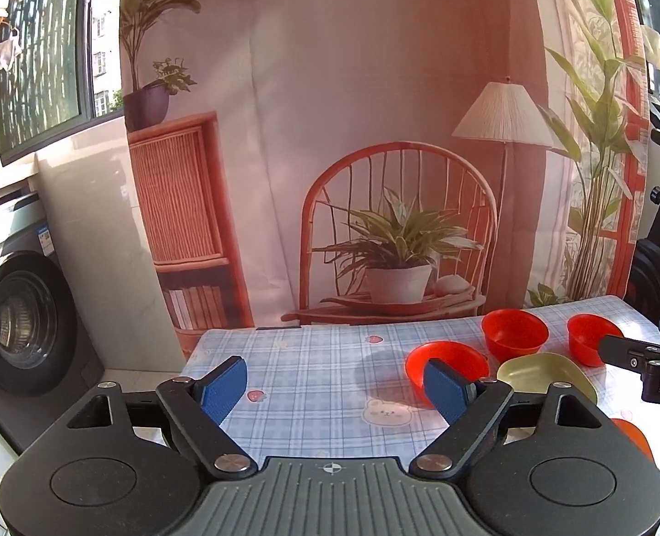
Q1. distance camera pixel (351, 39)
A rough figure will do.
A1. 53 cm

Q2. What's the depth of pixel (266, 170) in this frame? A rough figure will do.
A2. 63 cm

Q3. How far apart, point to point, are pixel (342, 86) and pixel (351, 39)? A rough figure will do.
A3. 10 cm

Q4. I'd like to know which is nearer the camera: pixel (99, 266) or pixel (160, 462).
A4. pixel (160, 462)

